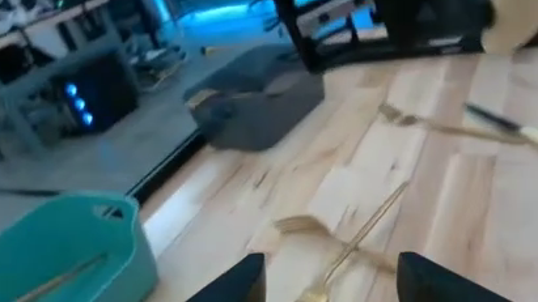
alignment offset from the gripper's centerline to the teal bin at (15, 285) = Left by 28.2 centimetres / down by 16.3 centimetres.
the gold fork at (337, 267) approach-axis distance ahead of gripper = 22.7 centimetres.
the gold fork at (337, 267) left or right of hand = Right.
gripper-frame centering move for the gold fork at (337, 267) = Right by 2.6 centimetres / down by 12.5 centimetres.
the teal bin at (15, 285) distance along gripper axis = 25.7 centimetres.
